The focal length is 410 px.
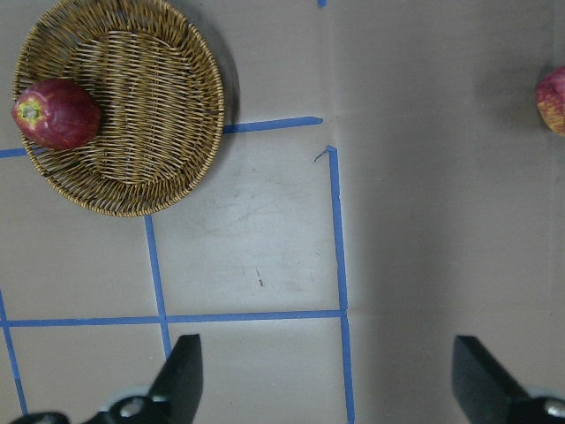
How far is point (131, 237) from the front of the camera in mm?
529

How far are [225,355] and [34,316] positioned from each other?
275 mm

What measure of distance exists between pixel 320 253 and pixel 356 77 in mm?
209

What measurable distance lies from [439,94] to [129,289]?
451 millimetres

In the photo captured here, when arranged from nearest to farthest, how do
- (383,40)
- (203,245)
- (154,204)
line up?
(383,40)
(154,204)
(203,245)

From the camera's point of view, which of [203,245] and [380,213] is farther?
[203,245]

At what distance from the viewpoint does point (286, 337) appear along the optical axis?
0.529 metres

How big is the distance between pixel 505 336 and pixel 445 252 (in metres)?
0.129

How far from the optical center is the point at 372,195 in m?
0.481

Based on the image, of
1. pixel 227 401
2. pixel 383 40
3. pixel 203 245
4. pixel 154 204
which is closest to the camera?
pixel 383 40

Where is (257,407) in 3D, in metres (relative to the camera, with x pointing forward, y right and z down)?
(0.555, -0.044, 0.264)

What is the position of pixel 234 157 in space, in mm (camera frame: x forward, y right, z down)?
(493, -67, -65)

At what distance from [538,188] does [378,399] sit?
12.66 inches

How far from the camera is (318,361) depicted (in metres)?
0.530

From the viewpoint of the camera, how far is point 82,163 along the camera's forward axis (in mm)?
507

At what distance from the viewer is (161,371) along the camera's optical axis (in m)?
0.118

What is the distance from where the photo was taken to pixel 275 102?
474mm

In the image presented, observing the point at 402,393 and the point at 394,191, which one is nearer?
the point at 394,191

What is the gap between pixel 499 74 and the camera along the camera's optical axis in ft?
1.441

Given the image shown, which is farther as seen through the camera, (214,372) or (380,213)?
(214,372)

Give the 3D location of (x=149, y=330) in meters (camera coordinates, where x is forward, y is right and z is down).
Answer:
(0.553, -0.189, 0.160)

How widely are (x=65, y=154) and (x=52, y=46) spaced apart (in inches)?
4.89

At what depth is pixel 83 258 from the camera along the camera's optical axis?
1.784ft
